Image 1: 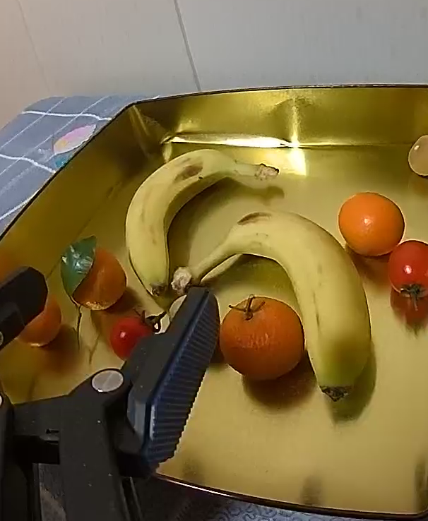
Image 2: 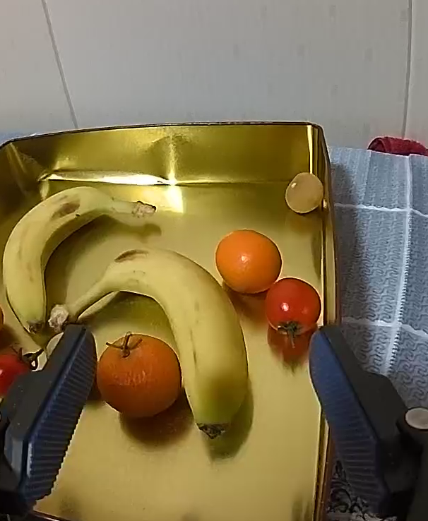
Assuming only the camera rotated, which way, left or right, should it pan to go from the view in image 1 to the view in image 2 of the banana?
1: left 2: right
2
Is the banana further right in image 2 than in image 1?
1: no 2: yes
1
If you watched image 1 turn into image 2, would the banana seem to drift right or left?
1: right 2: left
2
